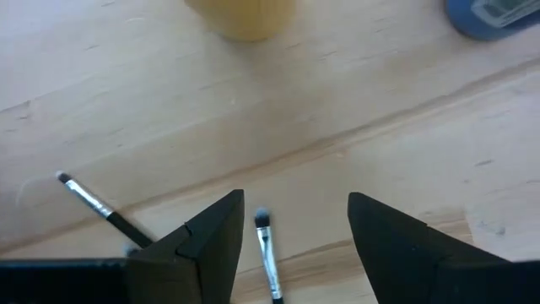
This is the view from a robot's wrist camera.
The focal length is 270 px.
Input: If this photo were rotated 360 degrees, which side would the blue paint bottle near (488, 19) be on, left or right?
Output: Right
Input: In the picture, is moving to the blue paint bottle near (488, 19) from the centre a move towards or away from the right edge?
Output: Towards
